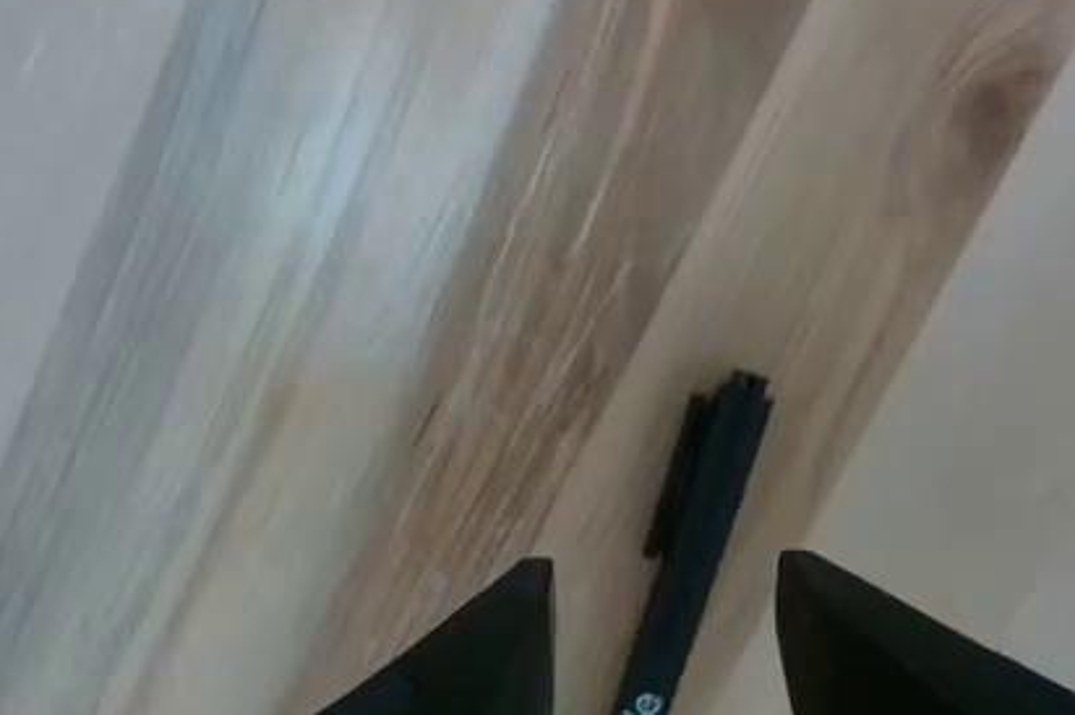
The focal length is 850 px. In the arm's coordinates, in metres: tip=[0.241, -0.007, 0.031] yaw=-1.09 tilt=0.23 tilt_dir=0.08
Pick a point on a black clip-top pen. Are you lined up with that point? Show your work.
Black clip-top pen: at (718, 444)
Where the gripper would land: (619, 517)
Offset right in the image: about 0.017 m
Offset up in the image: about 0.014 m
Image right, in the arm's axes = (cos(yaw), sin(yaw)) = (cos(-1.09), sin(-1.09)) = (0.462, -0.887)
Image up, in the arm's axes = (-sin(yaw), cos(yaw)) = (0.887, 0.462)
Move = offset right * image right + offset up * image up = 0.017 * (0.462, -0.887) + 0.014 * (0.887, 0.462) = (0.020, -0.009) m
Target = tip + move = (0.241, -0.007) + (0.020, -0.009) = (0.261, -0.016) m
Distance to move = sqrt(0.020^2 + (-0.009)^2) = 0.022 m
Lined up (within 0.02 m)? 0.022 >= 0.02, so no
